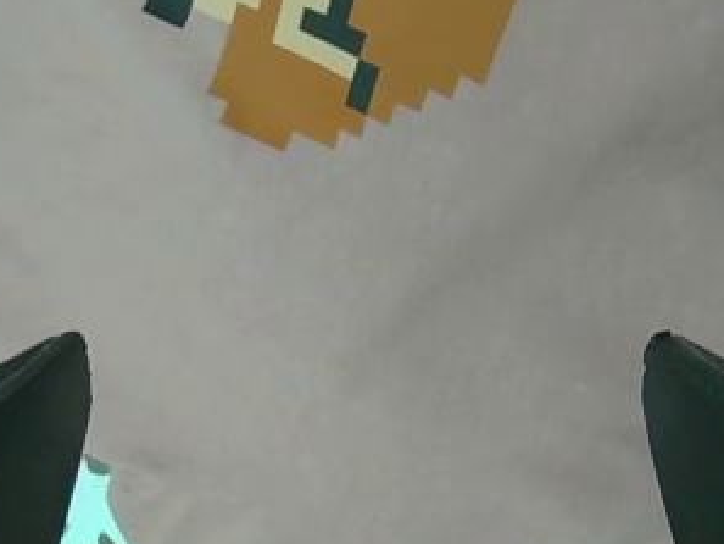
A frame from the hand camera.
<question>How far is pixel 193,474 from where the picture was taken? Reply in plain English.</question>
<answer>The distance between the camera and pixel 193,474 comes out to 332 mm.</answer>
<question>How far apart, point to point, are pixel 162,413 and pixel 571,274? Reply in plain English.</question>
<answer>The vector from pixel 162,413 to pixel 571,274 has a length of 154 mm.</answer>
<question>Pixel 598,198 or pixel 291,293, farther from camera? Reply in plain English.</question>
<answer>Comparing pixel 291,293 and pixel 598,198, the more distant object is pixel 291,293.</answer>
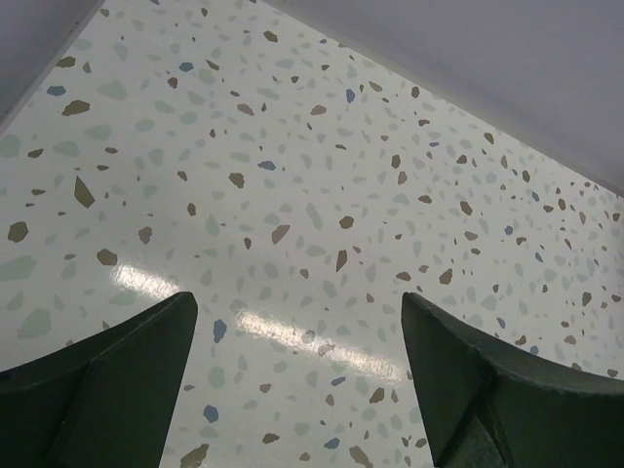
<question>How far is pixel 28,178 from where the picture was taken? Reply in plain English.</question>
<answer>The distance between the camera and pixel 28,178 comes out to 345 mm.</answer>
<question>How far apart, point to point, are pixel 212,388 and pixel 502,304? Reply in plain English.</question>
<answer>The vector from pixel 212,388 to pixel 502,304 has a length of 356 mm.</answer>
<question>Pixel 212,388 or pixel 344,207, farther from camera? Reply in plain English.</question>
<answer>Comparing pixel 344,207 and pixel 212,388, the more distant object is pixel 344,207.</answer>
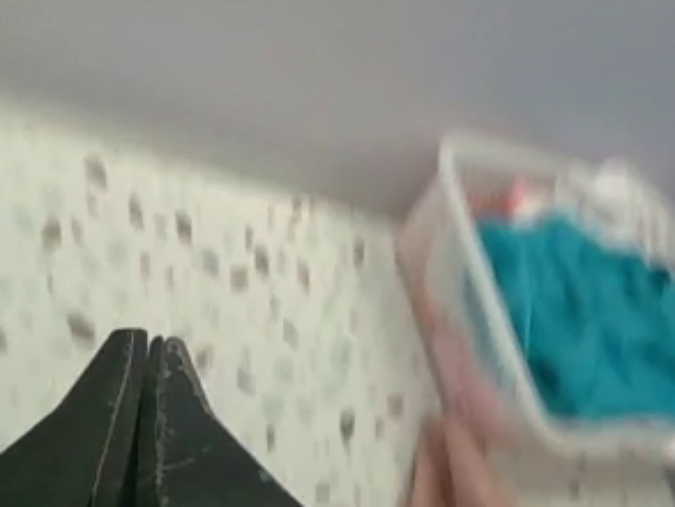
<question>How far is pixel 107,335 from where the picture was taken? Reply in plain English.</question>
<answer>The distance between the camera and pixel 107,335 comes out to 575 mm.</answer>
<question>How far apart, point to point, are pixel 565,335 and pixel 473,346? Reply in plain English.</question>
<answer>The vector from pixel 565,335 to pixel 473,346 has a length of 73 mm.</answer>
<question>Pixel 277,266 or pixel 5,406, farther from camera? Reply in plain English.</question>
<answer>Comparing pixel 5,406 and pixel 277,266, the more distant object is pixel 277,266.</answer>
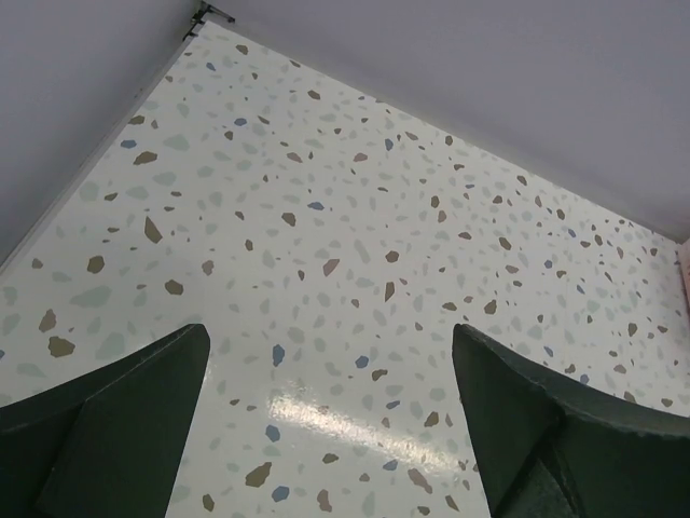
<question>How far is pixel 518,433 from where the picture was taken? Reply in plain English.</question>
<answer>The distance between the camera and pixel 518,433 comes out to 92 mm.</answer>
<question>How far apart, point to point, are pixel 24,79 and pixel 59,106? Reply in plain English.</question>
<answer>The vector from pixel 24,79 to pixel 59,106 has a length of 55 mm.</answer>
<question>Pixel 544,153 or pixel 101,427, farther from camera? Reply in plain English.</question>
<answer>Comparing pixel 101,427 and pixel 544,153, the more distant object is pixel 544,153.</answer>
